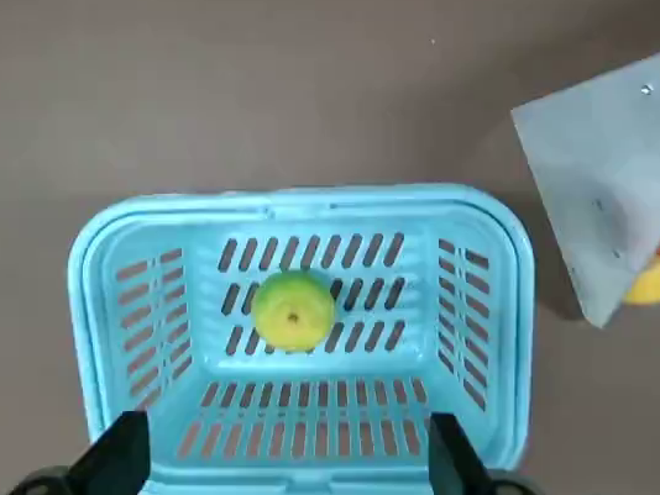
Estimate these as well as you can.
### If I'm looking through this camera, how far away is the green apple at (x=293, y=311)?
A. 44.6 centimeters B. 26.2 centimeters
A.

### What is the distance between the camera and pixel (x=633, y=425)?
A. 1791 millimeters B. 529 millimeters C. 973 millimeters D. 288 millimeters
B.

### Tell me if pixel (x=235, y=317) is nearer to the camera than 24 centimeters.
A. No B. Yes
A.

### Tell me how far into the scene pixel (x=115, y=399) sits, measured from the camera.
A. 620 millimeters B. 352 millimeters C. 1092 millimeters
B.

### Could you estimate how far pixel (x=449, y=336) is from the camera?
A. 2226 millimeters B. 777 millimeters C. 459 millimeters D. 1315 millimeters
C.

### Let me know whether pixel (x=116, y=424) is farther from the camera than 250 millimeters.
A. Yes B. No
B.

